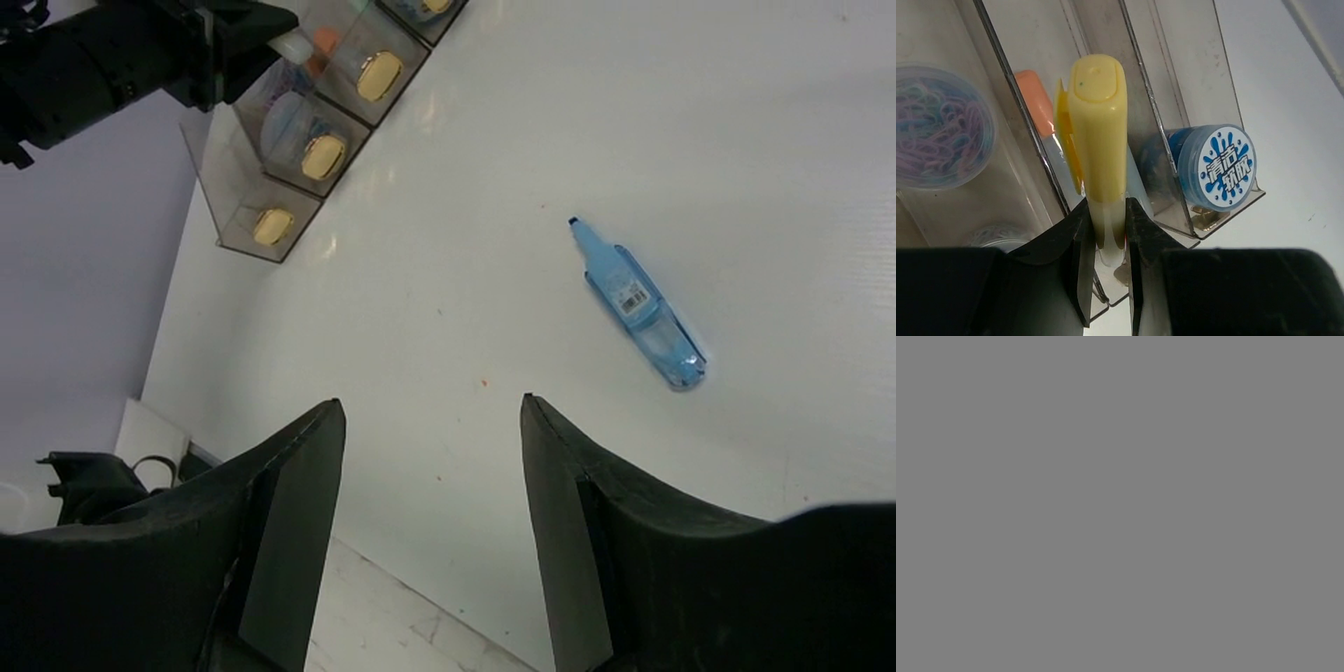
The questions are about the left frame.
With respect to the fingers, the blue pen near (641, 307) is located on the right.
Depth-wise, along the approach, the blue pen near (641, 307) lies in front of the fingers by 0.112 metres.
